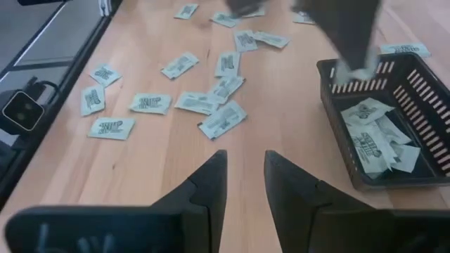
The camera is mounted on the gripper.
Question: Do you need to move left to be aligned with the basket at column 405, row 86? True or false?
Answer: False.

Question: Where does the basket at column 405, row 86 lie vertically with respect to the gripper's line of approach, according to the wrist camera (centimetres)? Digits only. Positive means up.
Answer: +0.7

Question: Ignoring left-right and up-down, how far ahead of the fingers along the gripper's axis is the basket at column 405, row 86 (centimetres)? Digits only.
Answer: 17.5

